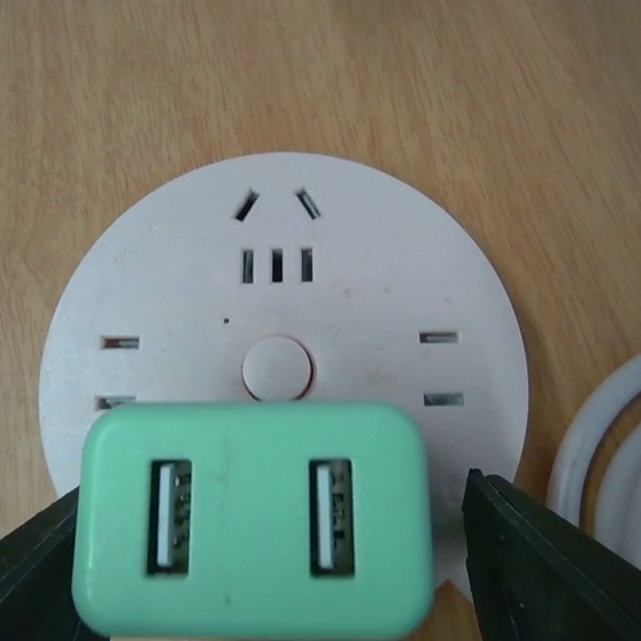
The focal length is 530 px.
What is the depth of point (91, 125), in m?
0.164
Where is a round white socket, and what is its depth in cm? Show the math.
Pixel: (284, 275)
Endpoints: (64, 294), (527, 403)
Size in pixels = √((527 - 64)² + (403 - 294)²) = 476 px
True size ≈ 10.0 cm
Depth = focal length · true size / size in pixels = 530 · 10.0 / 476 = 11.1 cm
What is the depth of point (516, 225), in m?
0.143
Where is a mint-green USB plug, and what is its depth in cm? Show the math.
Pixel: (236, 522)
Endpoints: (78, 521), (428, 521)
Size in pixels = 428 - 78 = 350 px
True size ≈ 4.1 cm
Depth = focal length · true size / size in pixels = 530 · 4.1 / 350 = 6.2 cm
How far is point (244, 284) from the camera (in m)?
0.115
